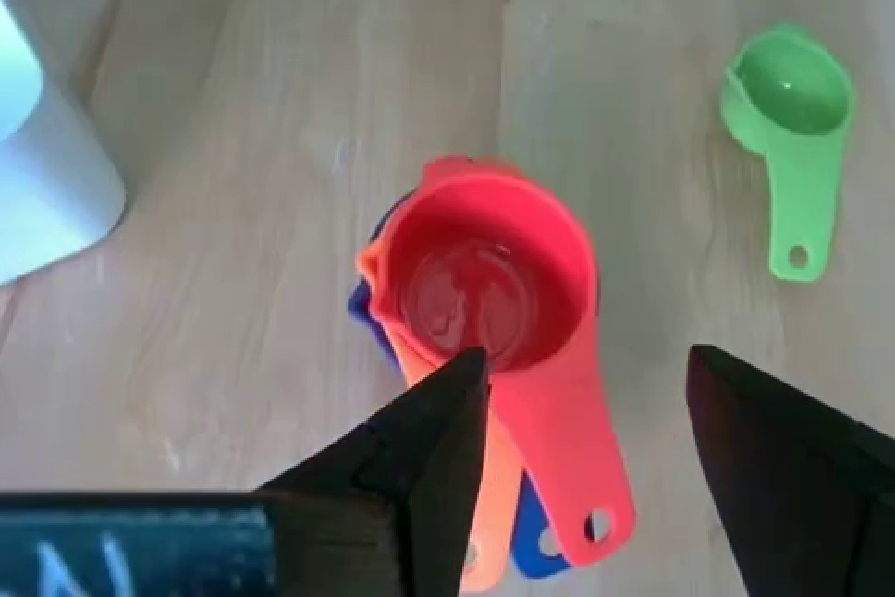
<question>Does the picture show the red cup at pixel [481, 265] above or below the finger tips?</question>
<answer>Above</answer>
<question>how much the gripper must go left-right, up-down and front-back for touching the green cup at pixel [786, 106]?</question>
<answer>13.0 centimeters right / 2.4 centimeters up / 24.2 centimeters forward</answer>
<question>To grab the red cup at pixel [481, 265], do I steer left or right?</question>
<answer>Left</answer>
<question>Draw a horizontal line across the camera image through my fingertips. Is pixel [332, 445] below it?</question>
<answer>Yes</answer>
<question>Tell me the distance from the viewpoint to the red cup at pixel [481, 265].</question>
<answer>22.3 centimeters</answer>
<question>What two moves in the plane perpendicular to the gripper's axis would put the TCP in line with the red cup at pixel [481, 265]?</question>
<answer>2.8 centimeters left / 2.2 centimeters down</answer>
